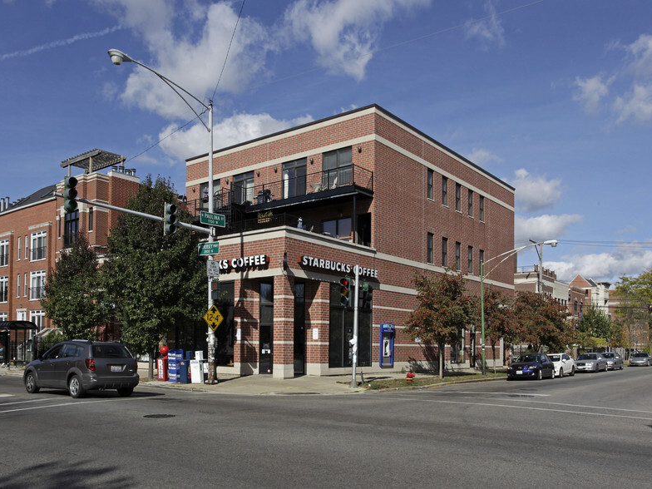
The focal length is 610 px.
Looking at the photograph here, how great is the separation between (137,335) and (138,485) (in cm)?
1858

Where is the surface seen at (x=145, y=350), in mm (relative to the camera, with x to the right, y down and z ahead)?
(-7643, 4479, 25537)

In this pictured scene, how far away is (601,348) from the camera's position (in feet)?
238

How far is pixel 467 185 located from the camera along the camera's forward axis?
42.3 metres

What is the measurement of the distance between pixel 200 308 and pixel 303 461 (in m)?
18.5

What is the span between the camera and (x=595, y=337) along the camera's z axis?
71739mm

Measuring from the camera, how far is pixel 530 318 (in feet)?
133

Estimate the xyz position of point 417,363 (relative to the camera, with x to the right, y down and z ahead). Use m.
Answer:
(5.26, 6.89, 34.97)

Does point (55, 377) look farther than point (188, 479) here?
Yes

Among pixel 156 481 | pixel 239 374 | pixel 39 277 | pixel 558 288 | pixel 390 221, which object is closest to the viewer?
pixel 156 481

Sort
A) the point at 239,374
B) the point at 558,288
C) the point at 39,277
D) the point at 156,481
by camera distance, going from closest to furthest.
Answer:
1. the point at 156,481
2. the point at 239,374
3. the point at 39,277
4. the point at 558,288

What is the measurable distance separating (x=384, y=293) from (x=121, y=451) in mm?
24433

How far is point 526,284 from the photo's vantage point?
73.4 metres

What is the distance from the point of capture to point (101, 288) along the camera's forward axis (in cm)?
2832

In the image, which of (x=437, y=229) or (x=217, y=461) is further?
(x=437, y=229)

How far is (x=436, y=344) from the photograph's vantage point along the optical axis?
37476 mm

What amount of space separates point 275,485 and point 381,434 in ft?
14.2

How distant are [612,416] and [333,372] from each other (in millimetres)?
15390

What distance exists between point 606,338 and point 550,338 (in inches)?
1572

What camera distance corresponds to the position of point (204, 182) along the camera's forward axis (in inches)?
1609

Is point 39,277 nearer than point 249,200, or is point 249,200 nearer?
point 249,200

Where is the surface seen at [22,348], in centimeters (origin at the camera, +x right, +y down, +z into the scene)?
(-2106, 725, 4195)

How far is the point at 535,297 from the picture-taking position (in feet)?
136
